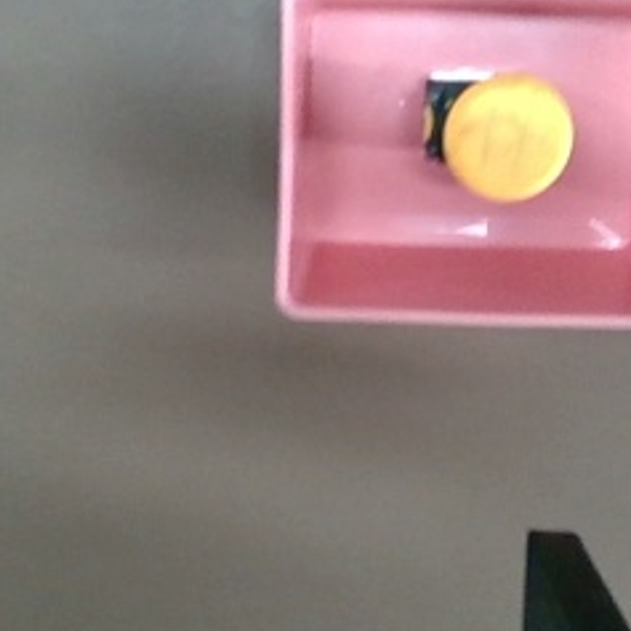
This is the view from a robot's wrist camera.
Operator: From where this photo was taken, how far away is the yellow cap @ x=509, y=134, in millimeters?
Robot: Around 311 millimeters
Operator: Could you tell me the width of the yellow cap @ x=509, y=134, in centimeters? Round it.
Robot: Around 4 centimeters
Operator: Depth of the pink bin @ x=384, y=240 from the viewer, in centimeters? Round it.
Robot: Around 40 centimeters
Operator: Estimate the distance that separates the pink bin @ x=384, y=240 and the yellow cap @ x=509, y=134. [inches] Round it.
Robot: Around 4 inches
